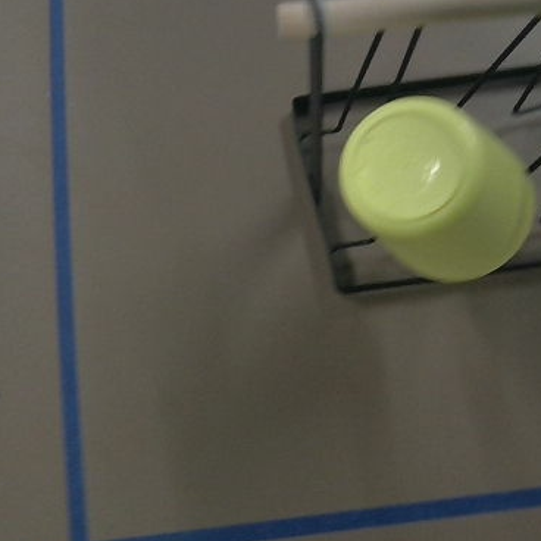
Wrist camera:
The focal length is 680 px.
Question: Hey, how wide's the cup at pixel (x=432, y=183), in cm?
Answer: 6.1 centimeters

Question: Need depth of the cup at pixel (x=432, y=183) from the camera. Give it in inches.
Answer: 10.1 inches

